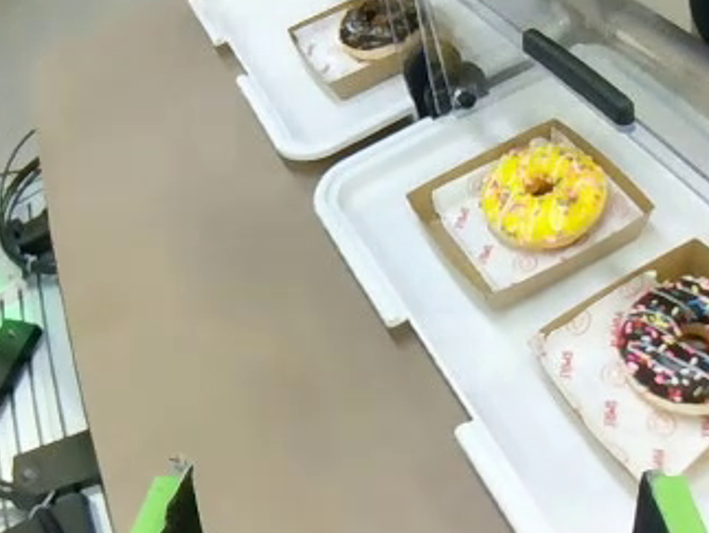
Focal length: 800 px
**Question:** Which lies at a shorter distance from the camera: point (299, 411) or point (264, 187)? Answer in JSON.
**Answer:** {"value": "point (299, 411)"}

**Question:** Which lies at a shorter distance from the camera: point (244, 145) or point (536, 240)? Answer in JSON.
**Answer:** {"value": "point (536, 240)"}

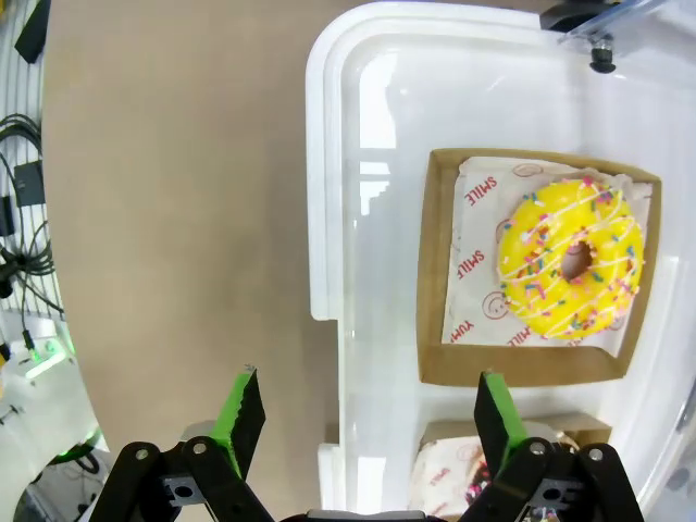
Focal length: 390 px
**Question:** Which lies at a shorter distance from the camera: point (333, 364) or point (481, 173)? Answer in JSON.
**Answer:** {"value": "point (481, 173)"}

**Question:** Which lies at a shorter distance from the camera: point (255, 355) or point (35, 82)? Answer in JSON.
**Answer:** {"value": "point (255, 355)"}

